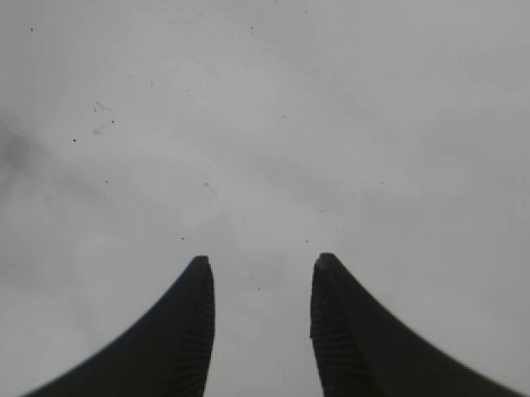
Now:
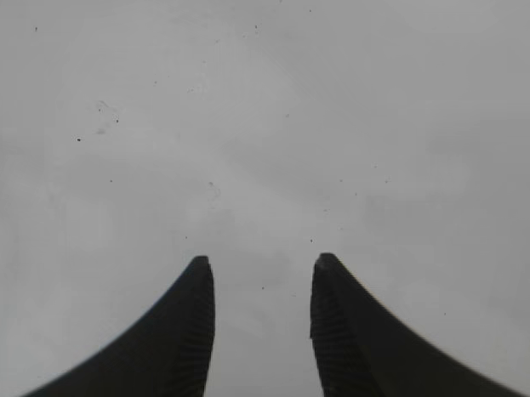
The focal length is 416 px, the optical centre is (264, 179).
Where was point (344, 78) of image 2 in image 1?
[340, 78]
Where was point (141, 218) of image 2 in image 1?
[138, 220]
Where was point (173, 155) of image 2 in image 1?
[169, 155]
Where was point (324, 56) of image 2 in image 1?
[320, 55]
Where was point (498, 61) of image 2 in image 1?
[495, 60]
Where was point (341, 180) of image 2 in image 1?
[338, 180]
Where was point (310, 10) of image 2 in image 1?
[306, 9]
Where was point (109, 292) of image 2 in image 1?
[107, 293]
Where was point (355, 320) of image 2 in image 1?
on the gripper
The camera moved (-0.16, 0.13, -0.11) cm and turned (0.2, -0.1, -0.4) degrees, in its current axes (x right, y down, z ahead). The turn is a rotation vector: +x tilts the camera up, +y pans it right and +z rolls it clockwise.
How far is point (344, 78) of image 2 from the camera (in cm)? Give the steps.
Same point in image 1: (340, 78)
Lens distortion: small
Corrected for the turn = (340, 78) rotated by (-0.2, 0.1, 0.4) degrees = (341, 80)
Disparity in x = 341 - 344 = -3 px, too small to triangulate
Depth ≈ 26.3 cm
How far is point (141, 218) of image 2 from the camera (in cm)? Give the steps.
Same point in image 1: (138, 220)
Lens distortion: small
Corrected for the turn = (138, 220) rotated by (-0.2, 0.1, 0.4) degrees = (138, 221)
Disparity in x = 138 - 141 = -3 px, too small to triangulate
Depth ≈ 30.2 cm
